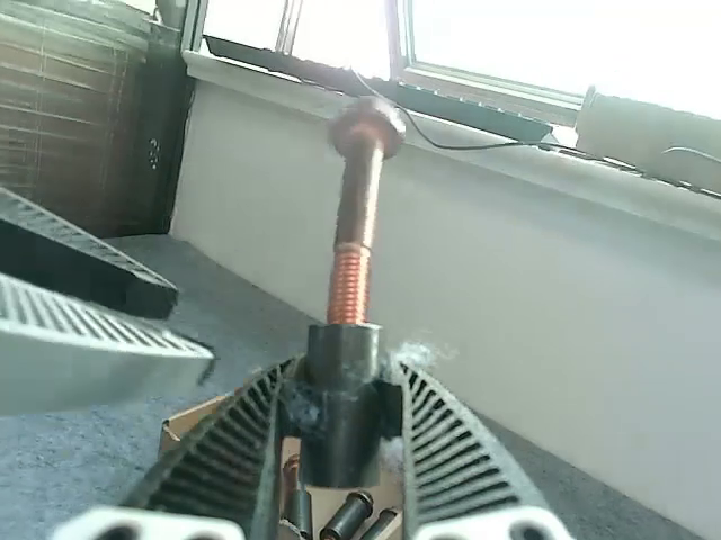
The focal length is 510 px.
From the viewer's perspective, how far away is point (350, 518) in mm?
327

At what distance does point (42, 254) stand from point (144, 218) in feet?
2.222

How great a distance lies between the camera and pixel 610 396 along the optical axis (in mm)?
454

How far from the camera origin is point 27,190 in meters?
0.624

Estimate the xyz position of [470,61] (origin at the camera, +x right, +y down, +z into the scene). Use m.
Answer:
(0.175, -0.378, 0.919)

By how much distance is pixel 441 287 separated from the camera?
53.5 centimetres

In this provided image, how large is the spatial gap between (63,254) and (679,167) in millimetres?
423

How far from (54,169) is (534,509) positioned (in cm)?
72.2

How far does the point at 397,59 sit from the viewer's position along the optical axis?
0.975 meters

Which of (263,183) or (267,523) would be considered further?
(263,183)

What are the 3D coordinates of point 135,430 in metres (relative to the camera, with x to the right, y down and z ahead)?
(-0.177, 0.119, 0.379)

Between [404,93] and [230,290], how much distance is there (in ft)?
1.114

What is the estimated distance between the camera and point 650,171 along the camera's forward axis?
413mm

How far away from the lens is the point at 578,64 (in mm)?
827

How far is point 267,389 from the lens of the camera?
4.28 inches

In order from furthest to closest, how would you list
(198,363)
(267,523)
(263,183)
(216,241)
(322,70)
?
1. (216,241)
2. (263,183)
3. (322,70)
4. (198,363)
5. (267,523)

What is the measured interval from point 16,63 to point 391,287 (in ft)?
1.604

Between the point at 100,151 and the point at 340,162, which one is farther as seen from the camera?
the point at 100,151

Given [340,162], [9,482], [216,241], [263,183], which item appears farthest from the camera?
[216,241]

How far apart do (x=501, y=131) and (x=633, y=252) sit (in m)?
0.153

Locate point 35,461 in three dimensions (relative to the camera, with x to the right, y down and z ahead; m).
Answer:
(-0.218, 0.124, 0.327)

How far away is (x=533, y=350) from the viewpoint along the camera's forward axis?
488 millimetres

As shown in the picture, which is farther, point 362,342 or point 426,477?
point 362,342
